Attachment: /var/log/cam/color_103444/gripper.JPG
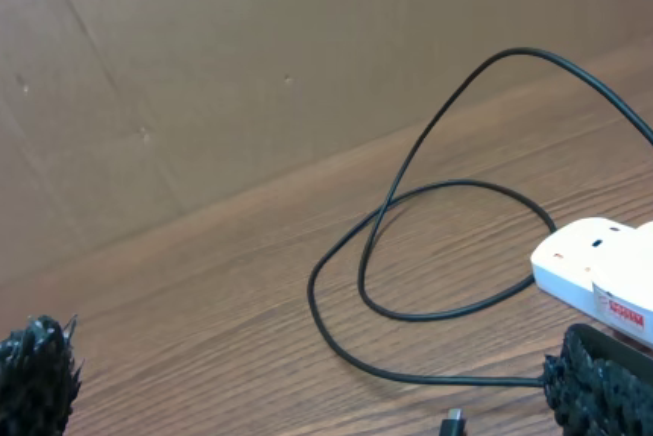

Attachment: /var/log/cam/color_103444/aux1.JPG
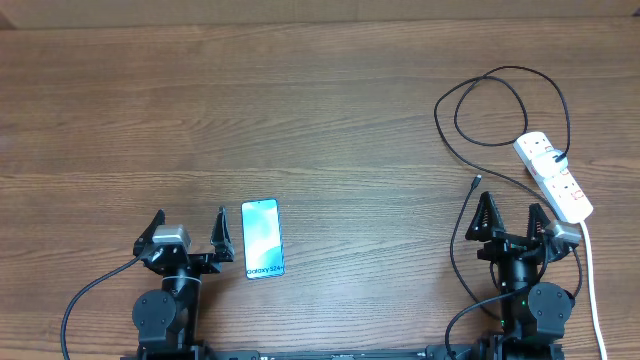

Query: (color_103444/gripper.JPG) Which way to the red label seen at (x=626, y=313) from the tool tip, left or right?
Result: Looks like right.
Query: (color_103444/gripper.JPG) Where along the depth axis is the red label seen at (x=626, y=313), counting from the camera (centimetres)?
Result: Roughly 25.1cm from the viewpoint.
